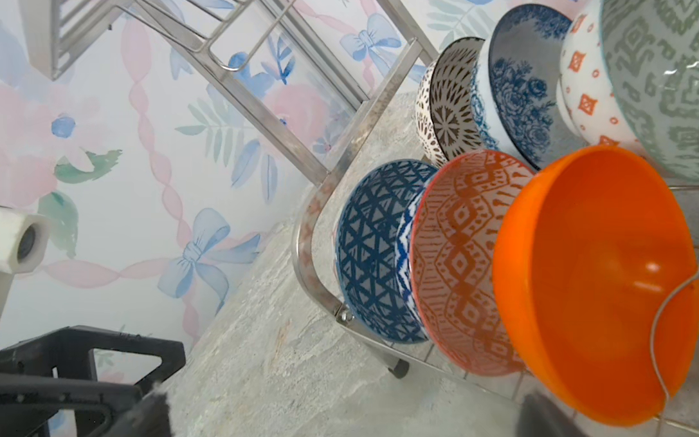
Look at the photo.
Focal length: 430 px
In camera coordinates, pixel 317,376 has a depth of 44.8 centimetres.
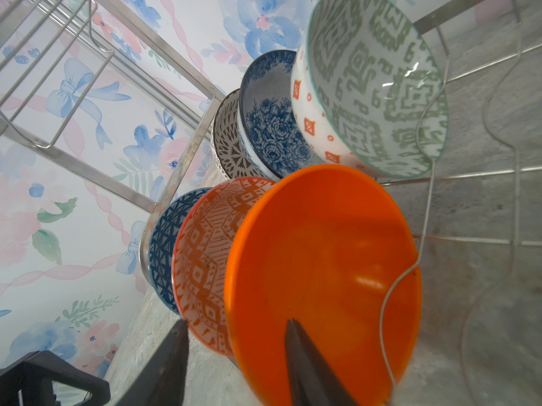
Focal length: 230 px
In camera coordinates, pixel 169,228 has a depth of 19.2 centimetres.
